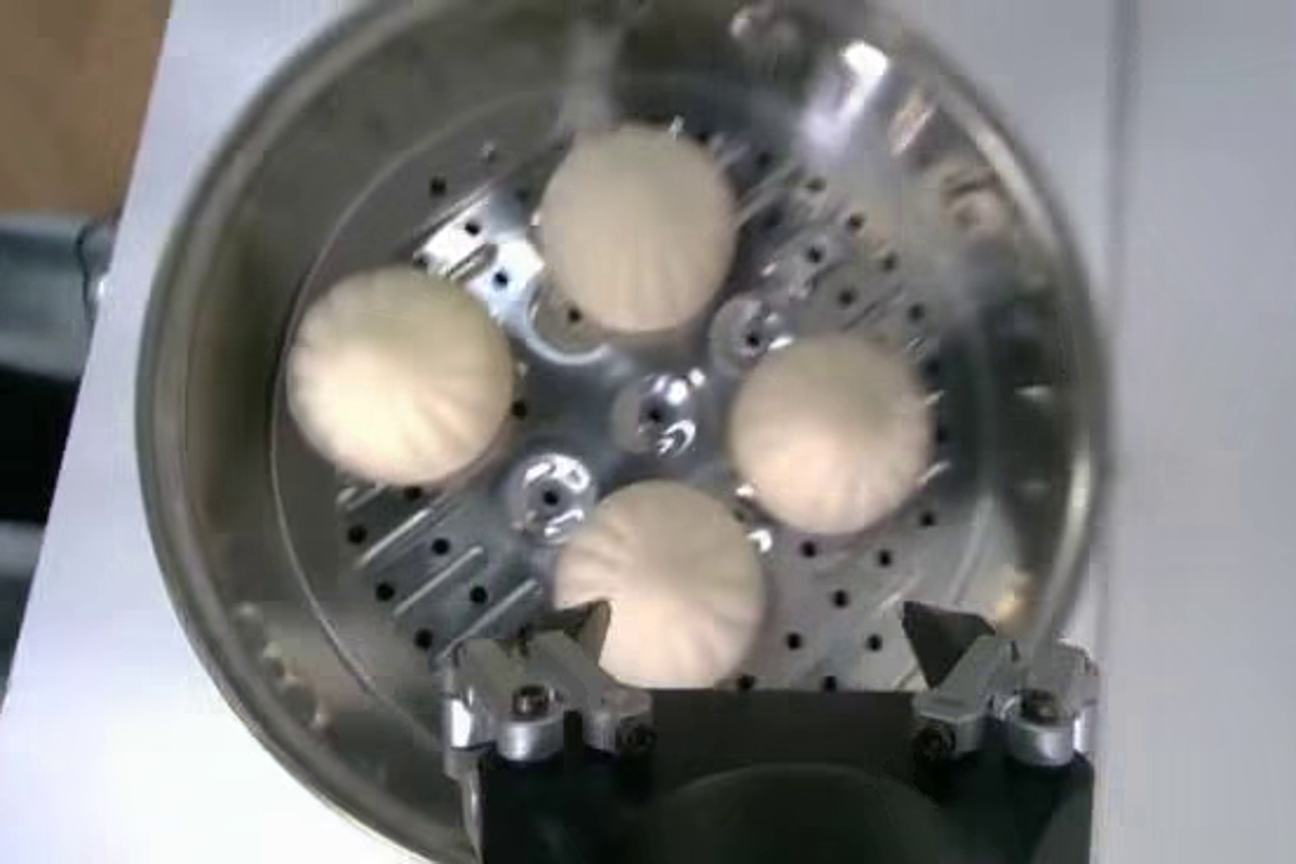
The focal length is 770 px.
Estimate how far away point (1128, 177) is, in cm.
51.5
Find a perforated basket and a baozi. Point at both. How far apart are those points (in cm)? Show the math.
Perforated basket: at (221, 306), depth ≈ 24.0 cm
Baozi: at (656, 583), depth ≈ 24.8 cm
Gap in the image plane ≈ 16.2 cm
Depth gap = 24.8 - 24.0 = 0.8 cm
Straight-line distance = √(gap in the image plane² + depth gap²) = √(16.2² + 0.8²) = 16.2 cm
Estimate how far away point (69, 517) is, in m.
0.40
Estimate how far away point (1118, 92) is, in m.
0.53
